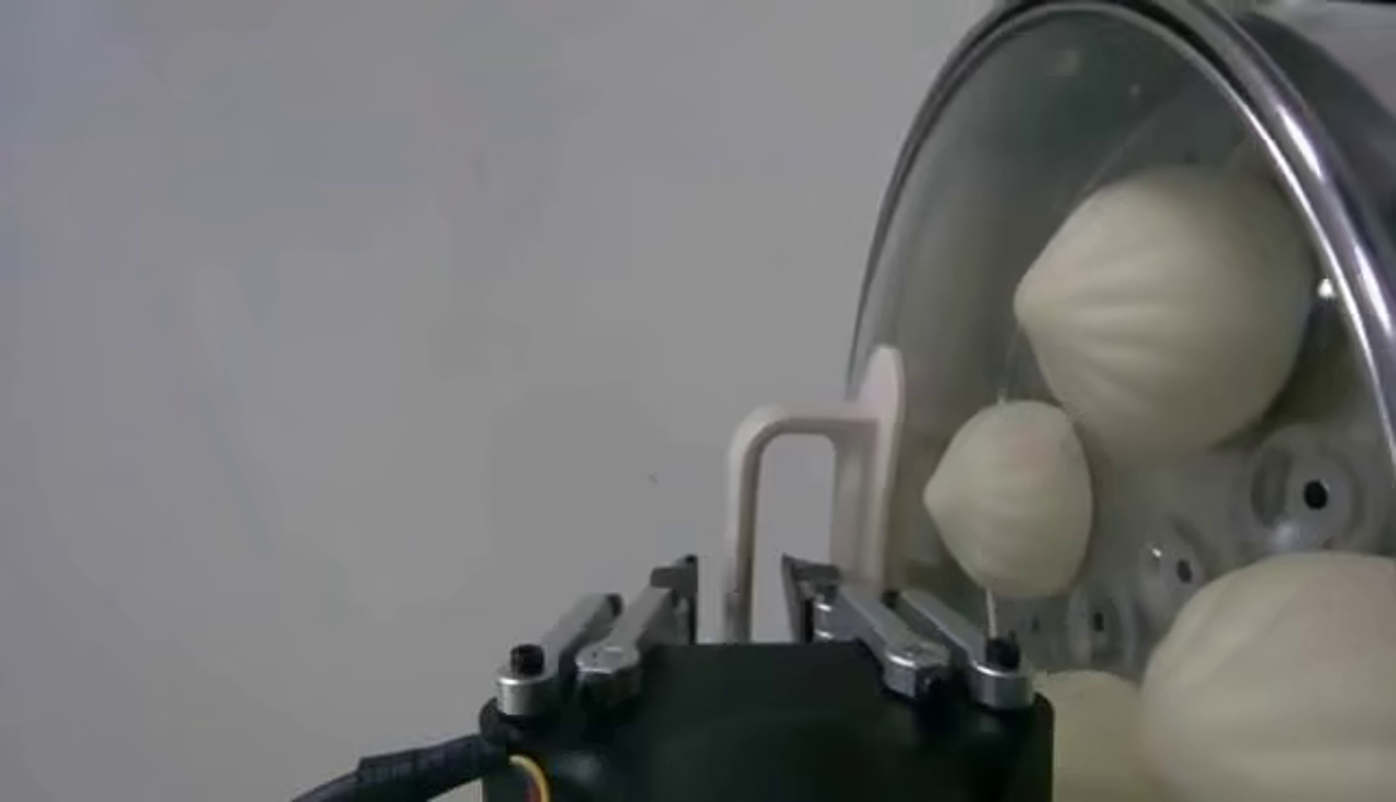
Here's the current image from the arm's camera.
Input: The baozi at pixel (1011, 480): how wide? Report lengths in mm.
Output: 60
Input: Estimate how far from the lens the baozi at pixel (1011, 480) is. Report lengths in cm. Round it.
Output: 26
